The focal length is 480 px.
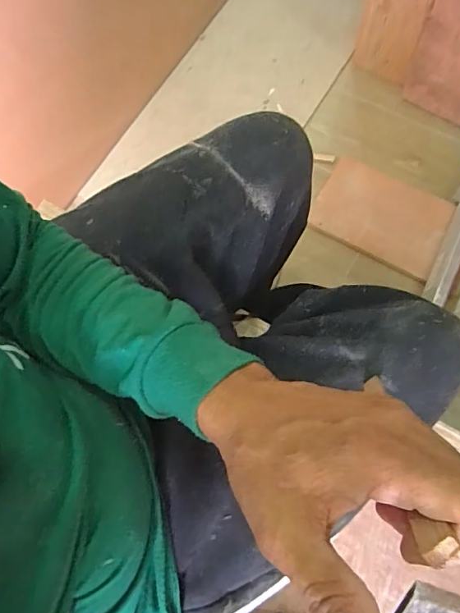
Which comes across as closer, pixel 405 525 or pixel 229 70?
pixel 405 525

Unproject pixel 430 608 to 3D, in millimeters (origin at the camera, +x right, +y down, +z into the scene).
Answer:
(74, 111, 175)

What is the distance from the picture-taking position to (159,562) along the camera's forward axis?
1.239 ft

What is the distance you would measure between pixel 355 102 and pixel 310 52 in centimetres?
16.5

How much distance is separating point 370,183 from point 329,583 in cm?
96.6

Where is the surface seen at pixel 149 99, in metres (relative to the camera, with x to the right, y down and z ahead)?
(-0.194, -0.503, 1.166)

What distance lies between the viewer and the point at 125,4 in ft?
3.50

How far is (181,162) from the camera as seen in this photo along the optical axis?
1.653 ft

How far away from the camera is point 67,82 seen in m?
1.02

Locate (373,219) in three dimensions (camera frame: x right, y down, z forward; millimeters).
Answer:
(303, -184, 998)

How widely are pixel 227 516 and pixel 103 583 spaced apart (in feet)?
0.35

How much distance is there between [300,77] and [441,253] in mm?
509

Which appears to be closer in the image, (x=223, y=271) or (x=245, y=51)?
(x=223, y=271)

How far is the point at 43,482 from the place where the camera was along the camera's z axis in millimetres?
297

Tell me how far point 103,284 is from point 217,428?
14.7 cm

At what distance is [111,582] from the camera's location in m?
0.34

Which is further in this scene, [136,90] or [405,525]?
[136,90]

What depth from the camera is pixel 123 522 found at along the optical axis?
35.0 cm

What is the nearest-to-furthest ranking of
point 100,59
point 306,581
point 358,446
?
point 306,581 → point 358,446 → point 100,59

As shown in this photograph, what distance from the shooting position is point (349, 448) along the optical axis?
211 millimetres

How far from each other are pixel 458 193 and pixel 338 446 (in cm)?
91.3

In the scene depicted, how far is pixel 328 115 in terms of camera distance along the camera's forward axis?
1067mm

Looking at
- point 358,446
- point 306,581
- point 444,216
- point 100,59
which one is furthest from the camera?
point 100,59
